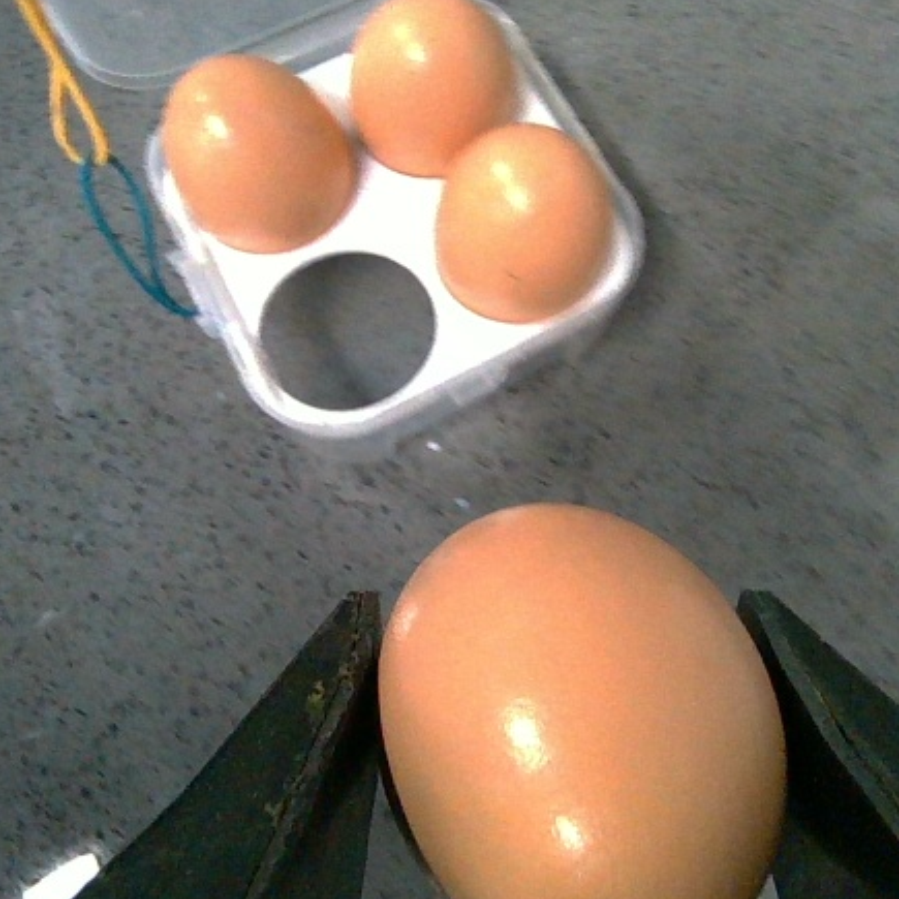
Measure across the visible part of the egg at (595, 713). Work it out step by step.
Actual span ~ 3.9 cm
Opposite edges: (381, 713), (778, 713)
Apparent span = 778 - 381 = 397 px
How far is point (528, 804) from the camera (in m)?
0.071
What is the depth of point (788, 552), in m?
0.206
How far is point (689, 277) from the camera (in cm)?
23.1
